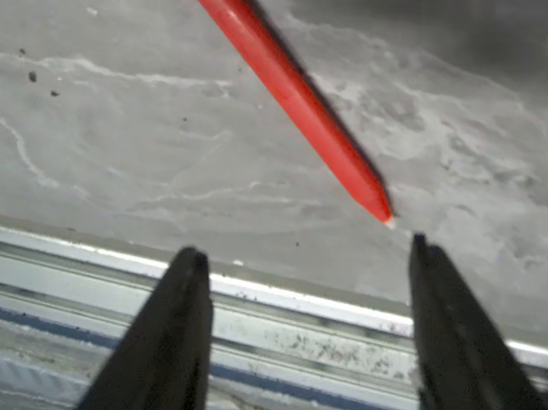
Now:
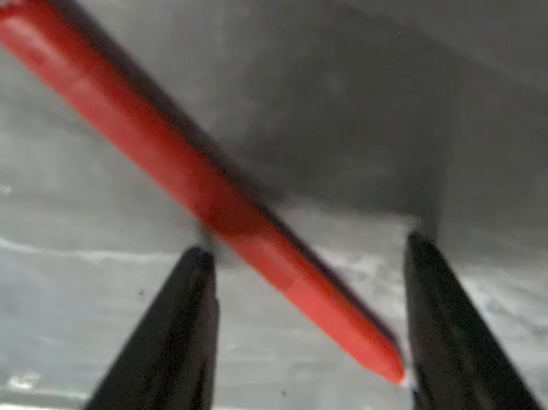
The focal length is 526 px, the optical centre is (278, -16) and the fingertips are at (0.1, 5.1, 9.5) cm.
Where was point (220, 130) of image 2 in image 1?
out of view
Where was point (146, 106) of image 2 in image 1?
out of view
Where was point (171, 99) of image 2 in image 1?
out of view
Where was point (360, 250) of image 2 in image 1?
[345, 77]
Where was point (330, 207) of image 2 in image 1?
[318, 30]
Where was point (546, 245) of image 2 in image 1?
[489, 74]
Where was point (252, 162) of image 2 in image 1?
out of view
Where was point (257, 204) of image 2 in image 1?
[267, 26]
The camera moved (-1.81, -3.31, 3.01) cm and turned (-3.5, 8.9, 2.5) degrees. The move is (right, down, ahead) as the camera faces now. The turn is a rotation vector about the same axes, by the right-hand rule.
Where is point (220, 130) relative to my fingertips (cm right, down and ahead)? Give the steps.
Same point in image 1: out of view, so can't triangulate
Depth by eye ≈ 8.0 cm
Right of the camera = (x − centre x) × depth ÷ focal length = (220 − 278) × 8.0 ÷ 526 = -0.9 cm
Down from the camera = (y − centre y) × depth ÷ focal length = (130 − (-16)) × 8.0 ÷ 526 = 2.2 cm
Offset = (right, down, depth) − fingertips = (-0.9, 2.2, 8.0) − (0.1, 5.1, 9.5) = (-1.0, -2.9, -1.5) cm
Between the fingers? no
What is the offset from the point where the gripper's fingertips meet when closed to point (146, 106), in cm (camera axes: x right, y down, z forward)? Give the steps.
Same point in image 1: out of view, so can't triangulate
Depth by eye ≈ 7.6 cm
Right of the camera ≈ -1.9 cm
Down from the camera ≈ 1.6 cm
Offset = (right, down, depth) − fingertips = (-1.9, 1.6, 7.6) − (0.1, 5.1, 9.5) = (-2.0, -3.5, -1.9) cm
Between the fingers? no
